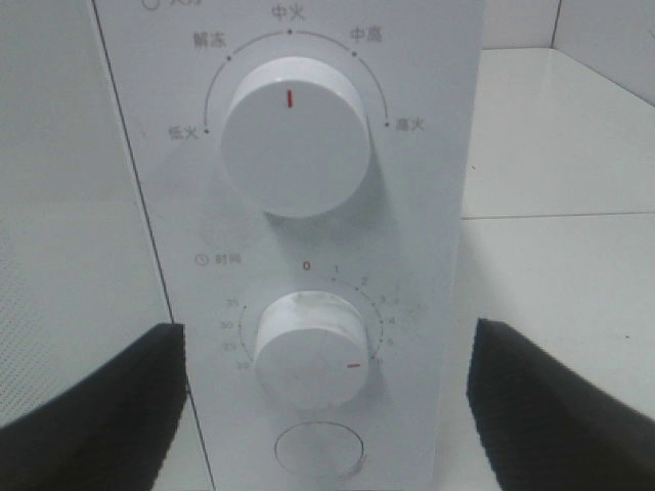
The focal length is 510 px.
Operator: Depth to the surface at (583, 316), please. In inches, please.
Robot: 13.6 in
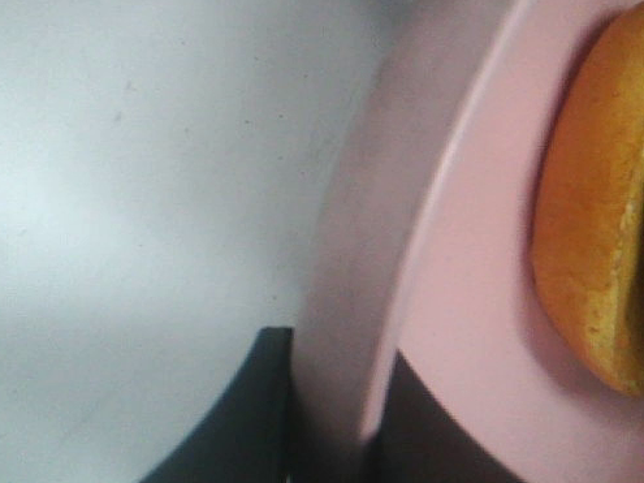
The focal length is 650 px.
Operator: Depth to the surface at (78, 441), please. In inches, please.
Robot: 9.0 in
